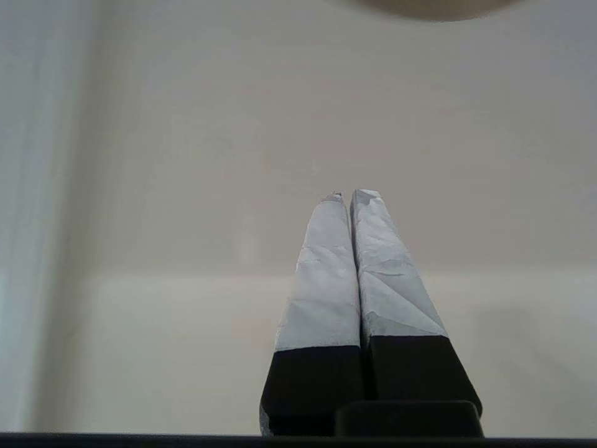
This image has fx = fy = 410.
Query: camera to pixel (595, 192) distance pls
A) 70 cm B) 32 cm
Result: B) 32 cm
Query: Depth to pixel (227, 38), please.
A) 20 cm B) 35 cm
Result: B) 35 cm
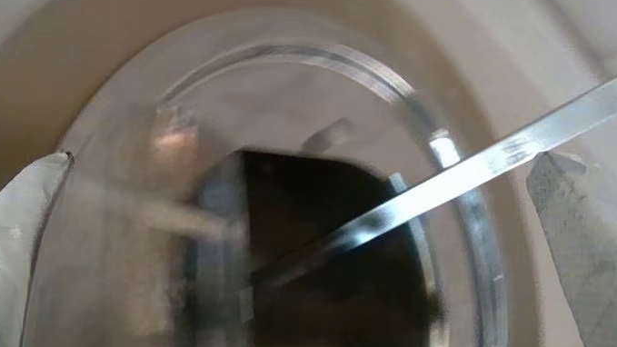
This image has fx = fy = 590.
Query: camera to pixel (102, 6) distance pls
A) 39 cm B) 19 cm C) 80 cm D) 9 cm
Result: B) 19 cm
Query: Depth to pixel (164, 49), please.
A) 12 cm B) 20 cm
Result: B) 20 cm
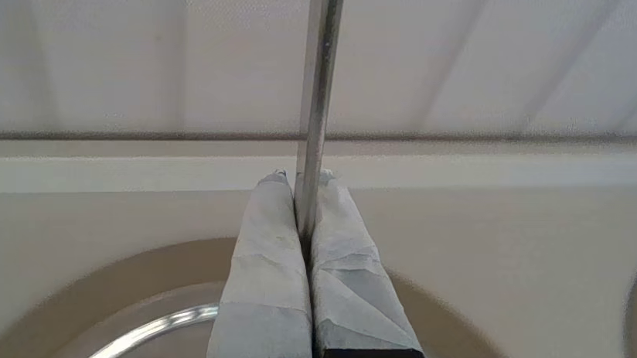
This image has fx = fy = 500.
Query: camera to pixel (154, 310) distance pls
A) 25 cm B) 50 cm
Result: A) 25 cm
Query: Depth to pixel (396, 130), please.
A) 35 cm B) 60 cm
Result: A) 35 cm
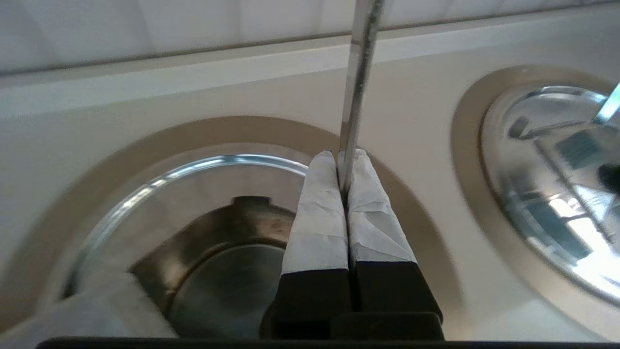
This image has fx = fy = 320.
Query: camera to pixel (142, 168) distance pls
A) 26 cm B) 55 cm
Result: A) 26 cm
Query: Depth to pixel (565, 333), please.
A) 15 cm B) 23 cm
Result: B) 23 cm
